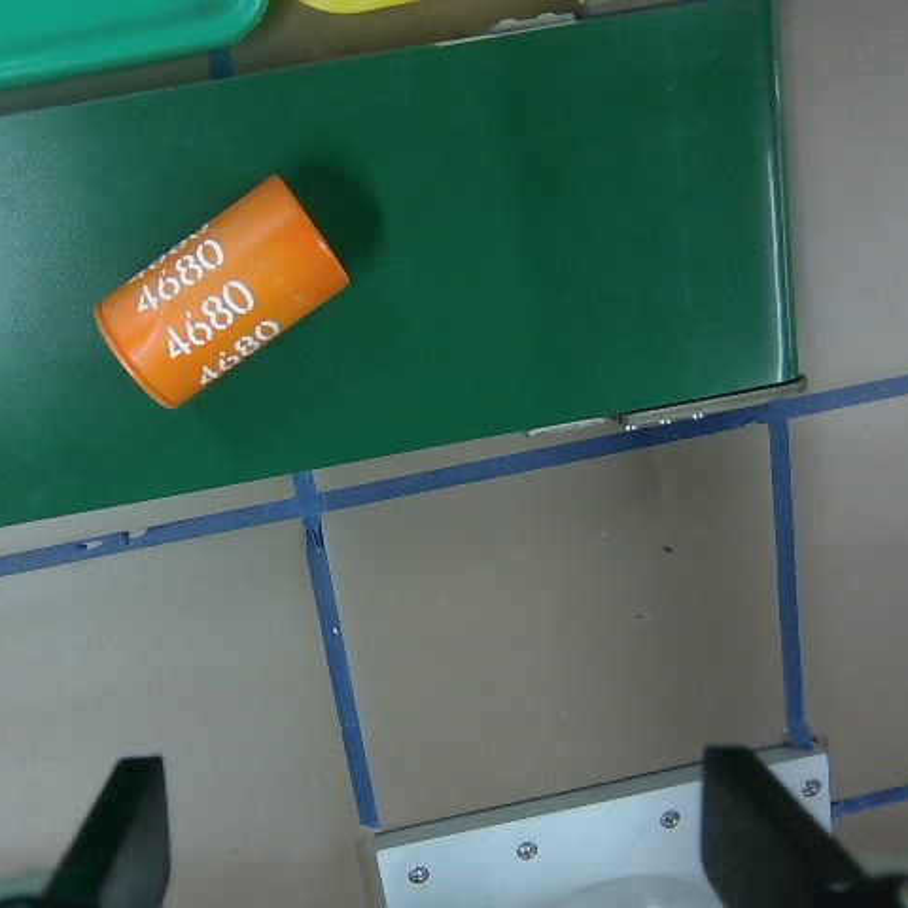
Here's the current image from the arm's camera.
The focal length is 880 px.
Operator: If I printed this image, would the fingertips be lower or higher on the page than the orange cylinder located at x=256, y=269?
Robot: lower
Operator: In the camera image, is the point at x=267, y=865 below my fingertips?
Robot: yes
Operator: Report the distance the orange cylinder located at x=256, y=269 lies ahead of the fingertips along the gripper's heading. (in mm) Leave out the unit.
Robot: 151
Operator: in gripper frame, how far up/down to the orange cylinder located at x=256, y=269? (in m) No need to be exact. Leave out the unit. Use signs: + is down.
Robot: -0.10
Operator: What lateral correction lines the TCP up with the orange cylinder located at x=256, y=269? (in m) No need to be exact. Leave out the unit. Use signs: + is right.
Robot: -0.05
